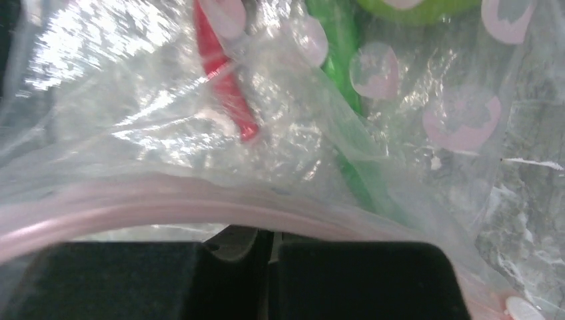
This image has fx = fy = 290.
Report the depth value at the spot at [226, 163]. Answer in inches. Around 7.3 inches.
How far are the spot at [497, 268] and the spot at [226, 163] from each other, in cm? Around 17.5 centimetres.
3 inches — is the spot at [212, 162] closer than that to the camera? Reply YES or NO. NO.
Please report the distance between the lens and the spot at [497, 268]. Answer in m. Around 0.168 metres.
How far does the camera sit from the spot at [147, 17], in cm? Around 17.8 centimetres.
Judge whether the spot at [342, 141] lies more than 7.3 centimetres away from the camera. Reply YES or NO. YES.
